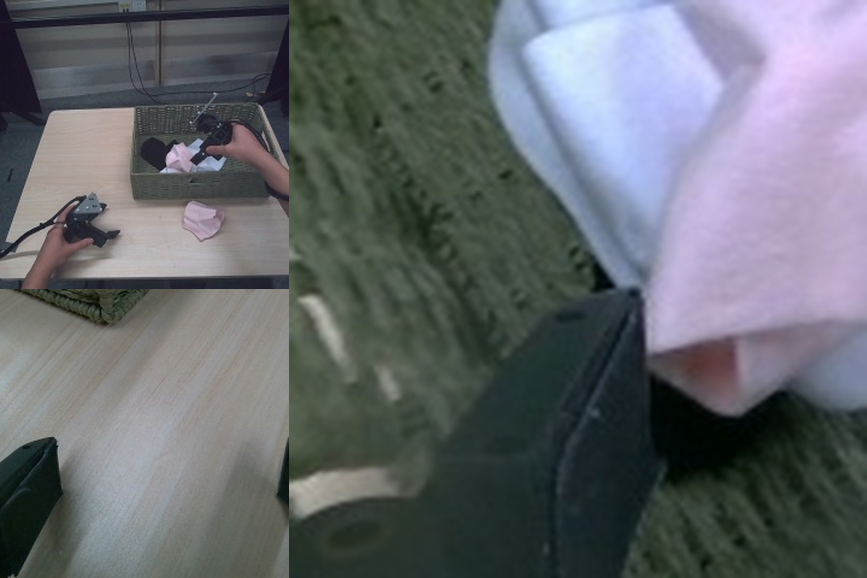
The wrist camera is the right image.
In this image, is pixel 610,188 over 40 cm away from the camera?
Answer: no
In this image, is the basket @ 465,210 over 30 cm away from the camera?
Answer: no
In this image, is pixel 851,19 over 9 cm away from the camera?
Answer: yes
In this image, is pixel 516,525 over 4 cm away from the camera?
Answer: yes
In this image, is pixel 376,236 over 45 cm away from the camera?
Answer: no
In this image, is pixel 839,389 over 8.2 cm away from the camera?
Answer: yes
